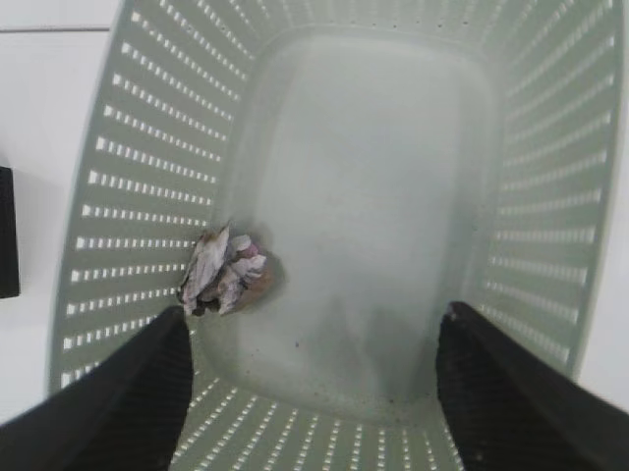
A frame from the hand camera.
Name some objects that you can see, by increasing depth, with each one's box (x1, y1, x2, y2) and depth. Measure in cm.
- green plastic basket: [50, 0, 623, 471], 23.0 cm
- black rectangular object: [0, 167, 20, 298], 25.7 cm

